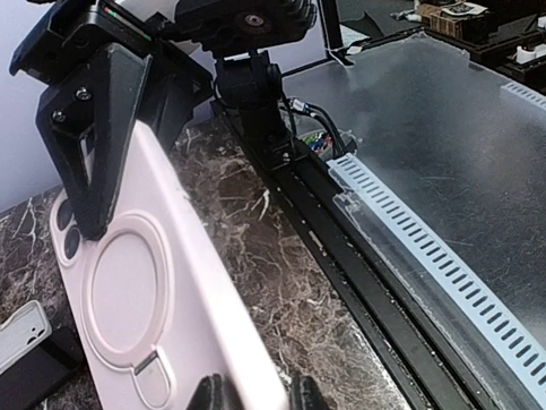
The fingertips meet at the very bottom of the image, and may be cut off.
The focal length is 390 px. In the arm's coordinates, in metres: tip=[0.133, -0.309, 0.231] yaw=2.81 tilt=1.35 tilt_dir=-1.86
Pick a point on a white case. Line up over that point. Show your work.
White case: at (164, 322)
Spot straight below the gripper: (259, 392)
Gap right in the image ~ -0.028 m
Gap up in the image ~ 0.024 m
Image right, in the arm's axes = (cos(yaw), sin(yaw)) = (cos(2.81), sin(2.81)) = (-0.946, 0.326)
Image up, in the arm's axes = (-sin(yaw), cos(yaw)) = (-0.326, -0.946)
Move = gap right * image right + gap up * image up = -0.028 * (-0.946, 0.326) + 0.024 * (-0.326, -0.946) = (0.019, -0.032) m
Target = tip + move = (0.133, -0.309) + (0.019, -0.032) = (0.152, -0.341) m
Distance to move = sqrt(0.019**2 + (-0.032)**2) = 0.037 m
Lined up before moving (within 0.02 m)? 0.037 >= 0.02, so no
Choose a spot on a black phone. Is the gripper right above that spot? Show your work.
Black phone: at (51, 364)
Spot straight below the gripper: (259, 392)
Gap right in the image ~ -0.283 m
Gap up in the image ~ 0.130 m
Image right, in the arm's axes = (cos(yaw), sin(yaw)) = (cos(2.81), sin(2.81)) = (-0.946, 0.326)
Image up, in the arm's axes = (-sin(yaw), cos(yaw)) = (-0.326, -0.946)
Move = gap right * image right + gap up * image up = -0.283 * (-0.946, 0.326) + 0.130 * (-0.326, -0.946) = (0.225, -0.215) m
Target = tip + move = (0.133, -0.309) + (0.225, -0.215) = (0.358, -0.524) m
Distance to move = sqrt(0.225**2 + (-0.215)**2) = 0.311 m
Lined up (within 0.02 m)? 0.311 >= 0.02, so no
